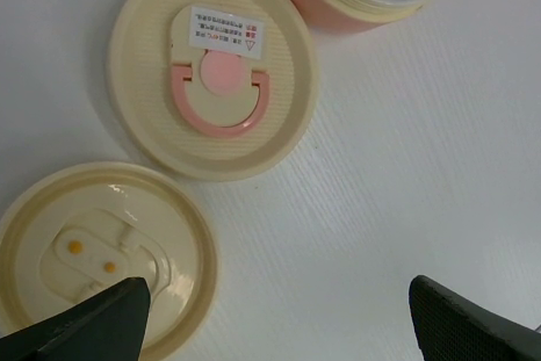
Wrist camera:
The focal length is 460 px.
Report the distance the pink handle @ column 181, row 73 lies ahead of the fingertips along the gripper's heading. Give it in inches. Roughly 5.2 inches.
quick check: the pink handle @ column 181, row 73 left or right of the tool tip Left, I think.
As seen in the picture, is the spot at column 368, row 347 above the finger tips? No.
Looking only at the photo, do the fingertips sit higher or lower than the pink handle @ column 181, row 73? In the photo, the fingertips appear lower than the pink handle @ column 181, row 73.
